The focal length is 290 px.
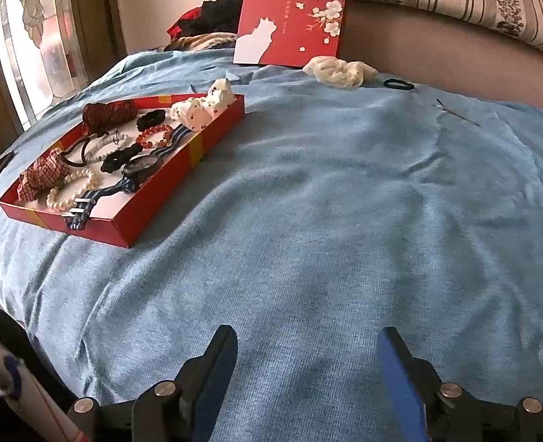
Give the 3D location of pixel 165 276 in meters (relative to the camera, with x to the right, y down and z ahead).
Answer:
(-0.073, 0.036, 0.188)

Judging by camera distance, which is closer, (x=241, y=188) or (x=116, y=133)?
(x=241, y=188)

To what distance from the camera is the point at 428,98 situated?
42.5cm

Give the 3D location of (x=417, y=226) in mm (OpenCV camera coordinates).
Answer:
(114, 2, 210)

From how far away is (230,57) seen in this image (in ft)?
2.106

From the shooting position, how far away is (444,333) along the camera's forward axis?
141 millimetres

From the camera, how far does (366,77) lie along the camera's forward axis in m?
0.456

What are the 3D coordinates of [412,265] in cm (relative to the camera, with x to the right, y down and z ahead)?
(9.5, 2.9, 18.1)

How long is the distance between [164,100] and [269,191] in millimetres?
281

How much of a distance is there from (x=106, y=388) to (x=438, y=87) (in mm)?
741

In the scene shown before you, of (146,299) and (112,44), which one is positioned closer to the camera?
(146,299)

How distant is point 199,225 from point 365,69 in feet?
1.361

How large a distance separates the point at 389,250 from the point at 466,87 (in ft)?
1.875

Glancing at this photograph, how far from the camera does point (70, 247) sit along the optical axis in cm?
22.0

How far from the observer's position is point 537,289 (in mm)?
150

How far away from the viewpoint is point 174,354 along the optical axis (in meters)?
0.151

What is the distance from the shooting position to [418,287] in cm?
16.7

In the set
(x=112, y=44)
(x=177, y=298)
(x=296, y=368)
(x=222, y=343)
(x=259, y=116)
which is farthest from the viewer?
(x=112, y=44)

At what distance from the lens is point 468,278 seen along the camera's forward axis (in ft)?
0.550

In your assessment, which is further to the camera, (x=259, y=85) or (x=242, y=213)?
(x=259, y=85)

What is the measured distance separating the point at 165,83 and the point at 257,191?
1.478 ft

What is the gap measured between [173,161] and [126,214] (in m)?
0.070

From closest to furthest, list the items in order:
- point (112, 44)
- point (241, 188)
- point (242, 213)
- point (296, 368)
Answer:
point (296, 368) < point (242, 213) < point (241, 188) < point (112, 44)
